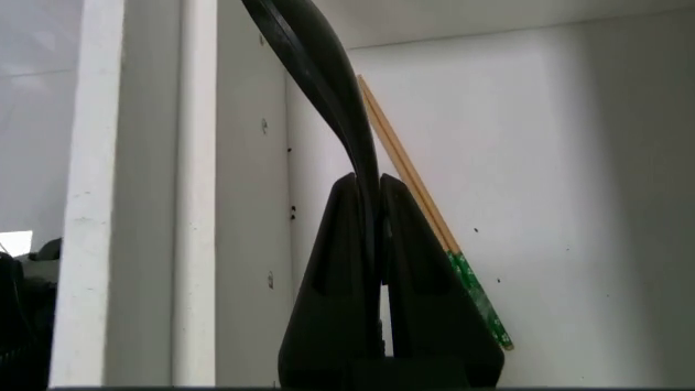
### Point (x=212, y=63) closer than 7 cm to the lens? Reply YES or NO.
NO.

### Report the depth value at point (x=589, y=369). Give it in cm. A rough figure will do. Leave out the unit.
24

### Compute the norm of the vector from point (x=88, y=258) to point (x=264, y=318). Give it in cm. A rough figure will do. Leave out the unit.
11

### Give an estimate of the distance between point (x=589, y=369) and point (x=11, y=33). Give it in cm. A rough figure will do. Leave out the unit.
119

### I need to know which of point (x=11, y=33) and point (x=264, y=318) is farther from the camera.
point (x=11, y=33)

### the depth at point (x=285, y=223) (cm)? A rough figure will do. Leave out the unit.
27

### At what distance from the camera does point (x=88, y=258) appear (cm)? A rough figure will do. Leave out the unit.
11

